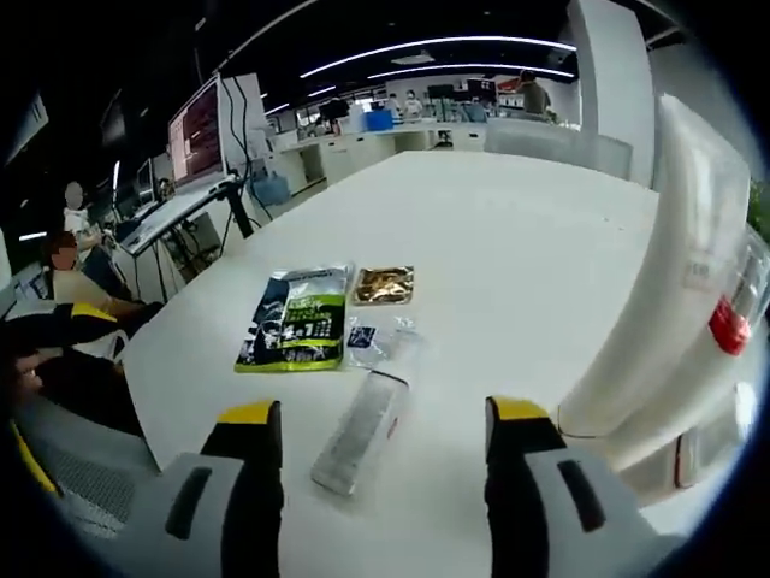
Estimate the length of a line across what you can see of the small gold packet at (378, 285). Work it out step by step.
Real size ≈ 6.5 cm
Opposite edges: (353, 287), (412, 284)
Size in pixels = √((412 − 353)² + (287 − 284)²) = 59 px
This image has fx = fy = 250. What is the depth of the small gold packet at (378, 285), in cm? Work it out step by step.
Depth = focal length × real size ÷ size in pixels = 250 × 6.5 ÷ 59 = 27.5 cm
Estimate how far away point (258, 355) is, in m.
0.218
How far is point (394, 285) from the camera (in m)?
0.271
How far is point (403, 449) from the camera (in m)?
0.139
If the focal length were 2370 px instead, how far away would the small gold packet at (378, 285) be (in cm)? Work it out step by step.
Depth = focal length × real size ÷ size in pixels = 2370 × 6.5 ÷ 59 = 261.1 cm
